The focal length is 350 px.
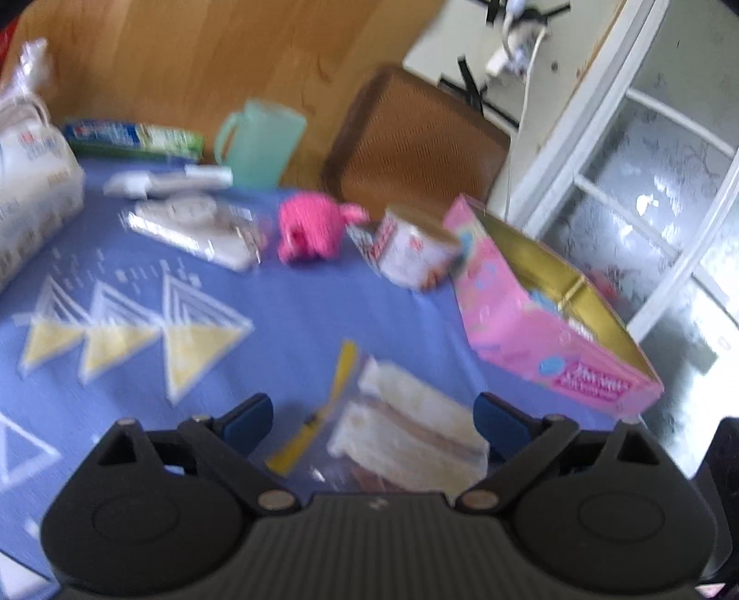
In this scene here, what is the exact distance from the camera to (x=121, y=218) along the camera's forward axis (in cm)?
19.9

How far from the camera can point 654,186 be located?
1.558 ft

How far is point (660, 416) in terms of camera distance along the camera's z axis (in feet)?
1.444

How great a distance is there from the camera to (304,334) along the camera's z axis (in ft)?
0.673

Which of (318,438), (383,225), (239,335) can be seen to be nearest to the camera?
(318,438)

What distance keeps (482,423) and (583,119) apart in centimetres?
76.4

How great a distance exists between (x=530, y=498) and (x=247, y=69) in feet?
1.617

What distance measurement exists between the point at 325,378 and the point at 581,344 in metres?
0.225

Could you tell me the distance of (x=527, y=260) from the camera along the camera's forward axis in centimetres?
54.3

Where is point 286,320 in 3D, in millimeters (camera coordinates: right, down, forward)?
(-56, 2, 208)

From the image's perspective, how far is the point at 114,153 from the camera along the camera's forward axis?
0.263 m

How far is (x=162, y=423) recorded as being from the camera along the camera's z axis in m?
0.118

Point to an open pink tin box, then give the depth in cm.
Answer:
(545, 314), 25.4 cm

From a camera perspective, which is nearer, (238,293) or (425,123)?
(238,293)

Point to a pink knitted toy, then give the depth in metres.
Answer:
[314,226], 0.248 metres

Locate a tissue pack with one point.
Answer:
[27,203]

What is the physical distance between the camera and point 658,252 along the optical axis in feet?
1.573

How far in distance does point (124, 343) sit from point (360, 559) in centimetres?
15.5

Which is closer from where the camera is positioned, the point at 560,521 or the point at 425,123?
the point at 560,521

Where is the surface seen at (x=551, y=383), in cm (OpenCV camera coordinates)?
(16.8, 6.4, 29.8)
